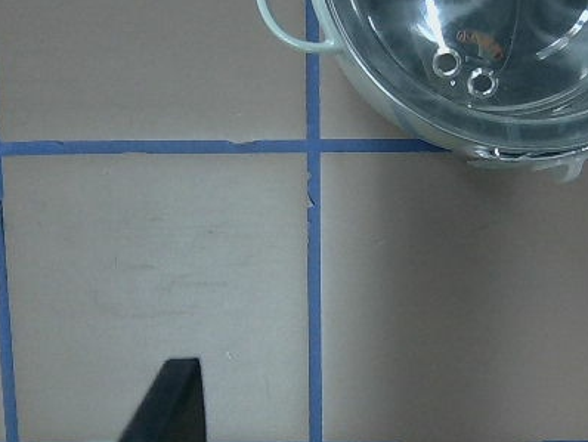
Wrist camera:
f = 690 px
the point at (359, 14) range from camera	37.5 cm.
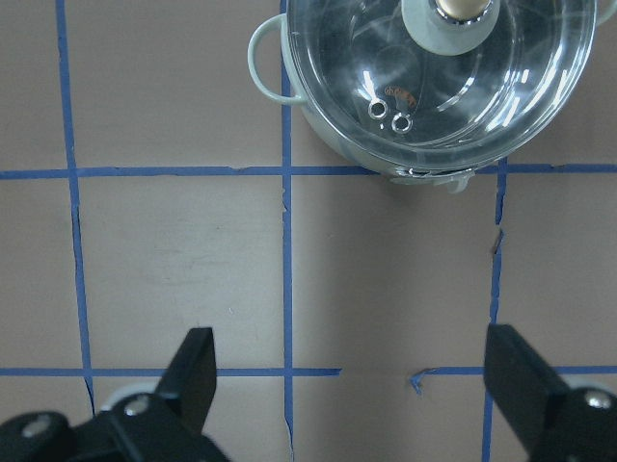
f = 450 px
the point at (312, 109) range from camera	37.0 cm.
